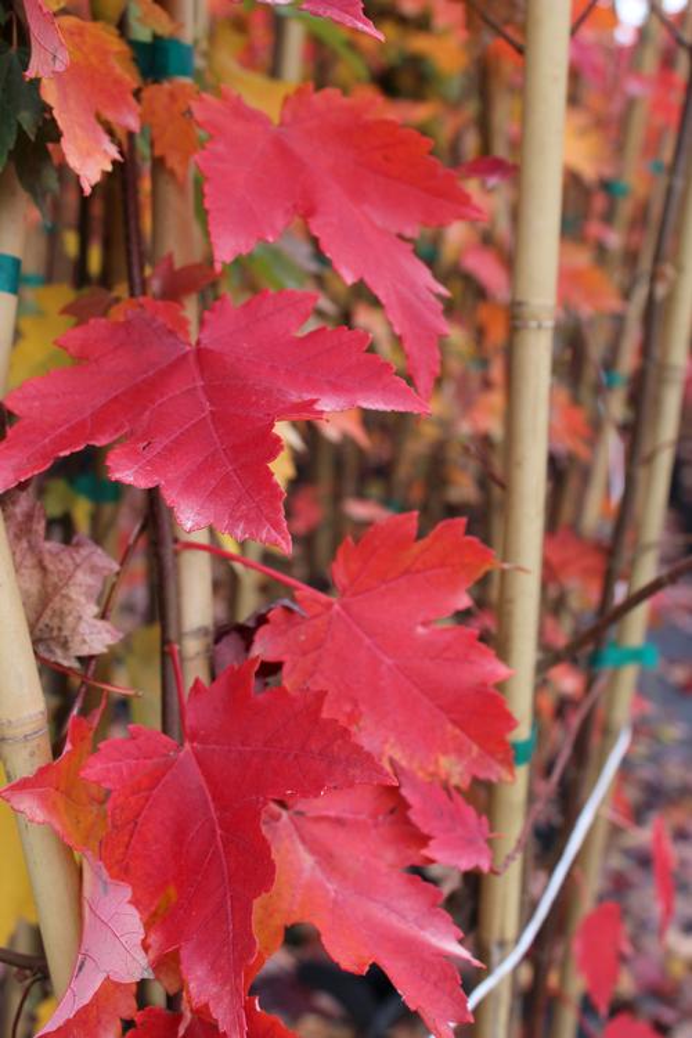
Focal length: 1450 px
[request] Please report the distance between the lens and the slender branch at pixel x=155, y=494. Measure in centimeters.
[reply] It's 41.0 cm away.
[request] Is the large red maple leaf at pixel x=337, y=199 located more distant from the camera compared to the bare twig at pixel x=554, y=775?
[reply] no
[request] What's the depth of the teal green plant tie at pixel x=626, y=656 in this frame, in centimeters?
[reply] Around 58.5 cm.
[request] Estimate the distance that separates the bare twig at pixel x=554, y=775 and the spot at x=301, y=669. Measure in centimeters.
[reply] Close to 12.5 cm.
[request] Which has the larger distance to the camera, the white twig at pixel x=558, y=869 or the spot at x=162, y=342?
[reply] The white twig at pixel x=558, y=869.
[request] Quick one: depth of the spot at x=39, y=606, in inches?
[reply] 15.9 in or so.
